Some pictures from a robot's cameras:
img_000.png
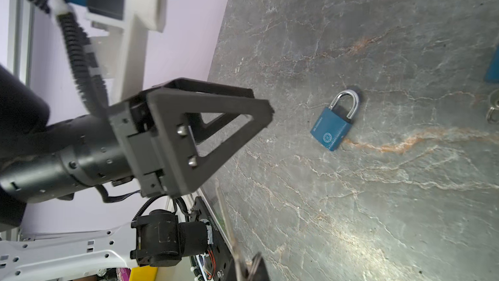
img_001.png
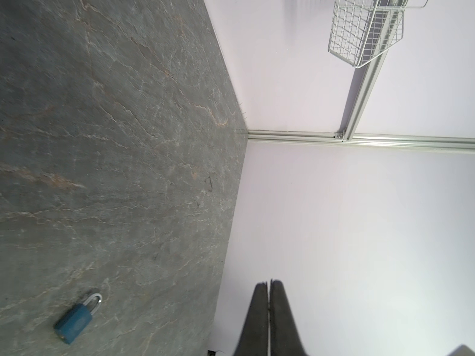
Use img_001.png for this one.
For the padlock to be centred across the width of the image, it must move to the right.
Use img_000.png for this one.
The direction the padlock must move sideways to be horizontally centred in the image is left.
